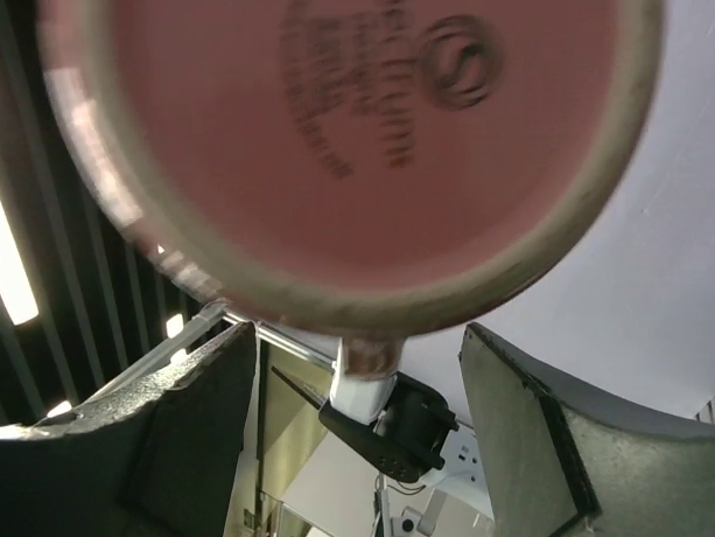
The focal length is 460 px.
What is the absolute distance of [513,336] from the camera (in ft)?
2.553

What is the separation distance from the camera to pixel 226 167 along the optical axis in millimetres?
63

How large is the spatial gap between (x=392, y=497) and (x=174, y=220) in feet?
3.341

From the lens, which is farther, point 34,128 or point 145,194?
point 34,128

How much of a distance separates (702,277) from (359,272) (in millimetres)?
695

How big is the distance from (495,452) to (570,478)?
0.041 meters

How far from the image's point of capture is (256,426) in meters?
4.615

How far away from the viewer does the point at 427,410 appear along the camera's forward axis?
1.650ft

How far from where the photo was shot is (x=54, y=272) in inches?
78.10

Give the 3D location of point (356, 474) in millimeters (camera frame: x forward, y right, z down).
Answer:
(2436, -6, 1104)

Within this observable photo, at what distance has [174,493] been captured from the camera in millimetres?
85

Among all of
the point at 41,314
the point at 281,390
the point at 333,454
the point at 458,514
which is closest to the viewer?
the point at 458,514

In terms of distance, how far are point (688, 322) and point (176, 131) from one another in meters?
0.757

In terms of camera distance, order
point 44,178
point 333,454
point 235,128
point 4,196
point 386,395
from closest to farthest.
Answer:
1. point 235,128
2. point 386,395
3. point 4,196
4. point 44,178
5. point 333,454

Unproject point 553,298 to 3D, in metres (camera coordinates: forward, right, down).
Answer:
(0.708, 0.306, 0.046)

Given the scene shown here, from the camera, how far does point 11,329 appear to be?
1839 mm

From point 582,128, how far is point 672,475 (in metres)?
0.047

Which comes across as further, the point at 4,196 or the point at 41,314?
the point at 41,314

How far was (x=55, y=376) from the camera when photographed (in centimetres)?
210.7

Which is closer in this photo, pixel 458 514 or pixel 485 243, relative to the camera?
pixel 485 243

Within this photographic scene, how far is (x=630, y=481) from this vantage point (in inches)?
2.14

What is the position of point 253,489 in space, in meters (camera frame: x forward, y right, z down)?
(4.876, -1.116, 2.375)

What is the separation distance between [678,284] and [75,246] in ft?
7.327
